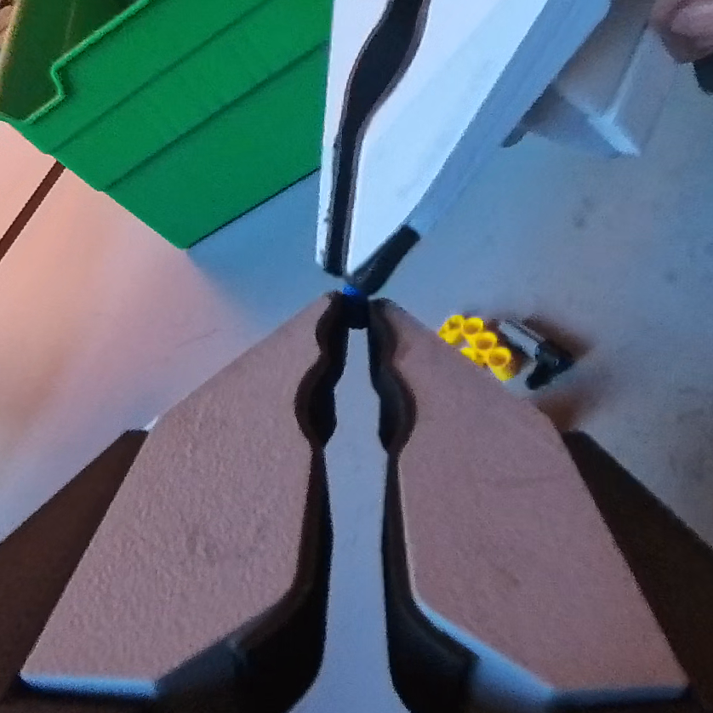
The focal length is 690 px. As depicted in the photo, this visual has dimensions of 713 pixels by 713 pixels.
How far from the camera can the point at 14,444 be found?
0.324 metres

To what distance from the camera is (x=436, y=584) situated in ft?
0.241

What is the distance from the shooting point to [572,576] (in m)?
0.074

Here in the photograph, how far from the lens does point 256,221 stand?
323 millimetres

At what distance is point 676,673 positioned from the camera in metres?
0.065

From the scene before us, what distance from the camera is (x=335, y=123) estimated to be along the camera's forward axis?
0.131m

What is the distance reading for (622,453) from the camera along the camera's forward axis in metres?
0.182

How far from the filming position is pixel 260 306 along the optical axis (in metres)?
0.289

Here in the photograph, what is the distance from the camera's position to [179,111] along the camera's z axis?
0.279 meters

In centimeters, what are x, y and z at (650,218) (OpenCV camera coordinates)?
(9.3, -4.4, 21.7)
